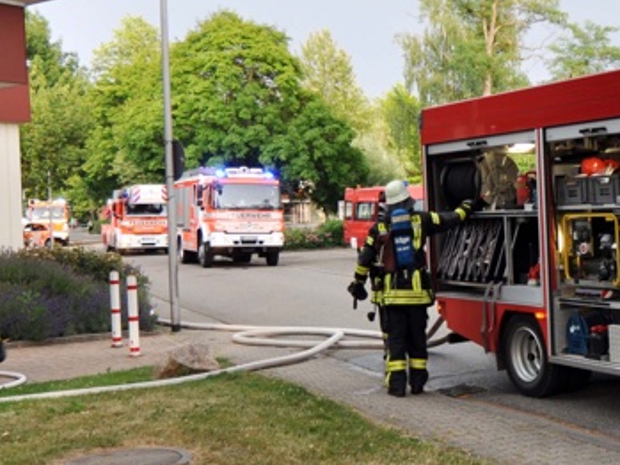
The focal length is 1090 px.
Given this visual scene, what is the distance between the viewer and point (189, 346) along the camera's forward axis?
398 inches

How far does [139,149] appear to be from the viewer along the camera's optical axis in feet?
158

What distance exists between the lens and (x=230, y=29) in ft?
153

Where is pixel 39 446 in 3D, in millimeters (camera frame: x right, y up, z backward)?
(-1640, -1316, -6968)

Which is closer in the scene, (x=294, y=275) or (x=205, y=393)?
(x=205, y=393)

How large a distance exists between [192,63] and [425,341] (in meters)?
38.5

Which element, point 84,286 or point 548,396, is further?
point 84,286

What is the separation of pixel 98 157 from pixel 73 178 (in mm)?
6659

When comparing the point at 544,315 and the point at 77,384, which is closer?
the point at 544,315

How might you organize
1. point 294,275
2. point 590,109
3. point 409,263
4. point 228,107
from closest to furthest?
1. point 590,109
2. point 409,263
3. point 294,275
4. point 228,107

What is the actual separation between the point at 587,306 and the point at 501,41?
4252cm

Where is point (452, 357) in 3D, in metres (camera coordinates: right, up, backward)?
(1.46, -1.29, -11.09)

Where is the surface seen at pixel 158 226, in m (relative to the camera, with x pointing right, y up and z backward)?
(-5.10, 0.22, -38.23)

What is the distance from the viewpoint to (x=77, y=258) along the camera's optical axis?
17.2 meters

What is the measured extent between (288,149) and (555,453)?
38.5m

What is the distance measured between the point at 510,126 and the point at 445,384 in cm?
247

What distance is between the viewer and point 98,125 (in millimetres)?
58978

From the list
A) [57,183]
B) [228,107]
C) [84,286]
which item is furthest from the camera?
[57,183]

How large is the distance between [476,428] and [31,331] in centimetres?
689

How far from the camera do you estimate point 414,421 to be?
7.91m

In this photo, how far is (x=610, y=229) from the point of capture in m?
7.70

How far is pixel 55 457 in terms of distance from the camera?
6.70m

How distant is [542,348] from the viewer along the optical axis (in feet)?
27.4
